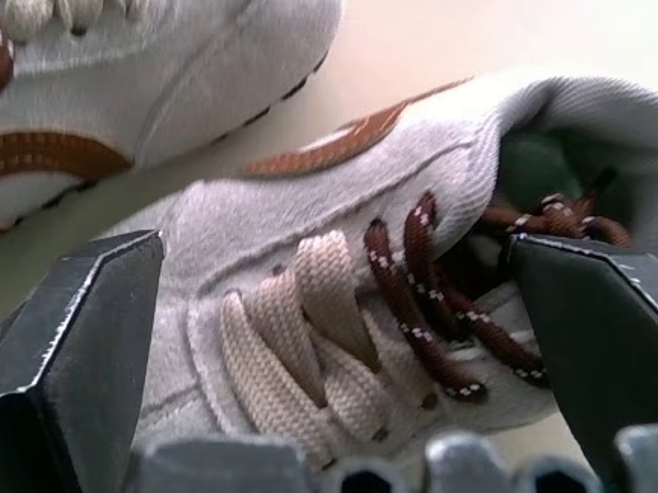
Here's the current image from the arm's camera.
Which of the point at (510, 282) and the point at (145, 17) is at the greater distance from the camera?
the point at (145, 17)
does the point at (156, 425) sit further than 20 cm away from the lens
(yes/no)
no
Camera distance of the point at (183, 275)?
11.9 cm
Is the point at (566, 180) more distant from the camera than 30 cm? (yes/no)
no
